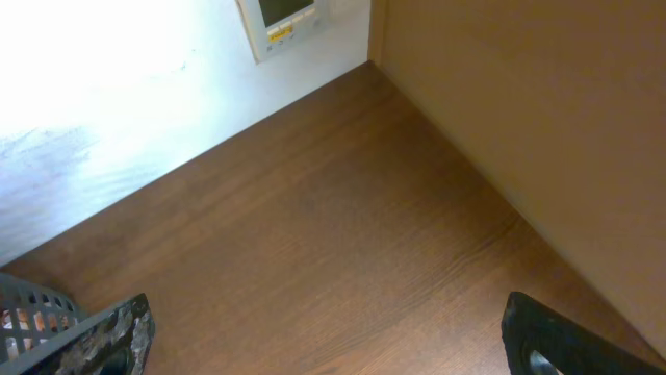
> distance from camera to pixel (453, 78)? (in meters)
That's 0.521 meters.
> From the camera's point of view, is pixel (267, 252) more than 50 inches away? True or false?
false
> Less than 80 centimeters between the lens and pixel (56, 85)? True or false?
true
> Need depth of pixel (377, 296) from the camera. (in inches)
Somewhere near 19.8 inches.
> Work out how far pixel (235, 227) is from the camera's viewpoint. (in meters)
Around 0.554 meters.
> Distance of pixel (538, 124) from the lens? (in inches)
Maybe 17.0 inches.
